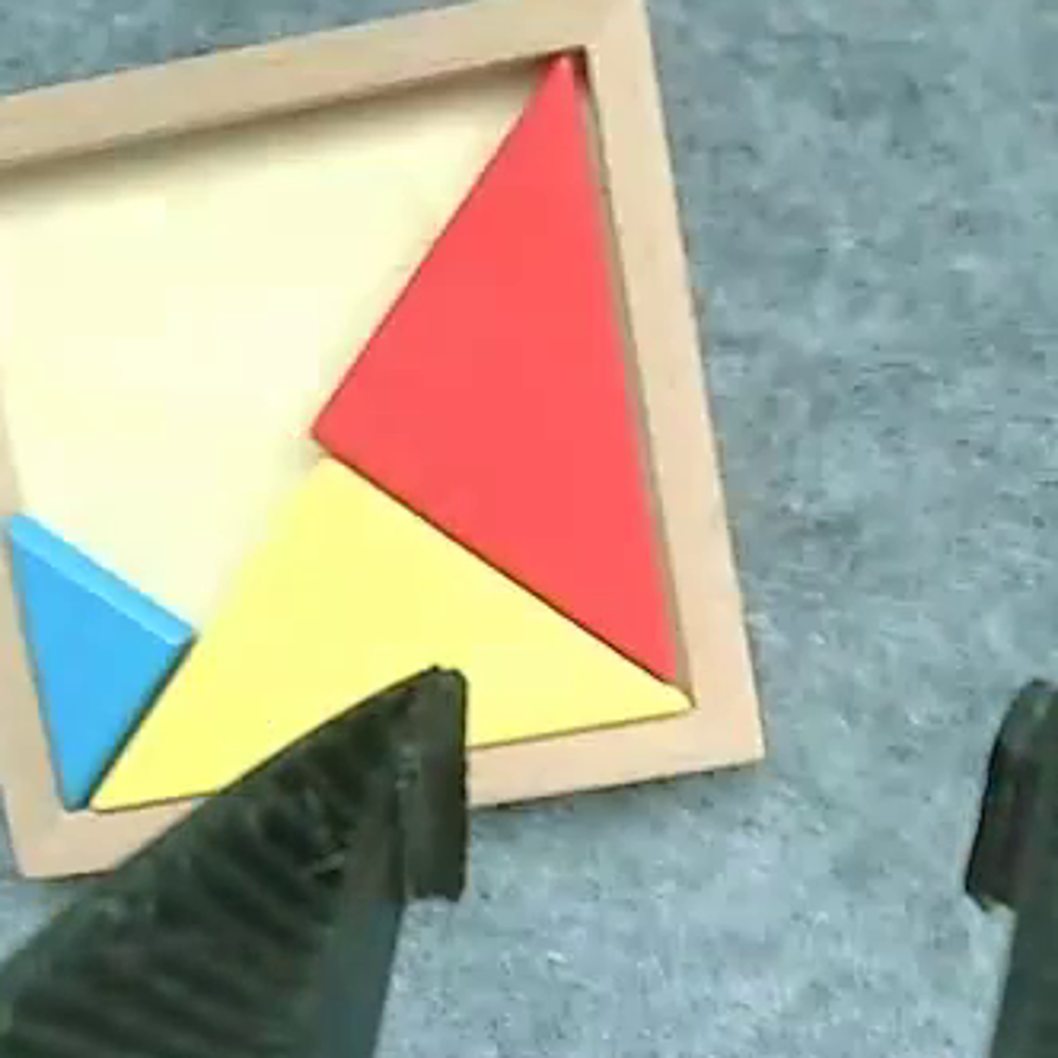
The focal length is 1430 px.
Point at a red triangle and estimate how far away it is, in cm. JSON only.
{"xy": [508, 393], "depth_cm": 21.8}
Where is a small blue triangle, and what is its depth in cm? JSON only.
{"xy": [84, 635], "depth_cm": 22.6}
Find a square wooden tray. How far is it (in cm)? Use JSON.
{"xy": [285, 71], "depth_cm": 21.7}
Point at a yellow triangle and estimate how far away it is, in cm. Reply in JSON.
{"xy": [368, 635], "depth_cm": 22.4}
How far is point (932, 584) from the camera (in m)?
0.23
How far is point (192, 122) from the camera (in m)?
0.22
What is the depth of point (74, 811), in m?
0.23
